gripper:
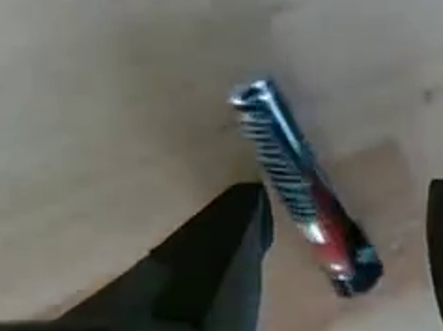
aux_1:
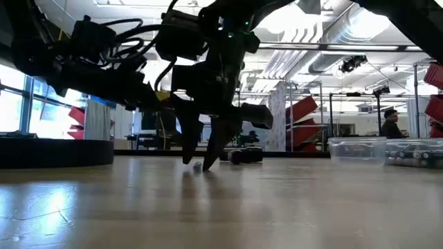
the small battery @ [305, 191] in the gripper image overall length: 4.4 cm
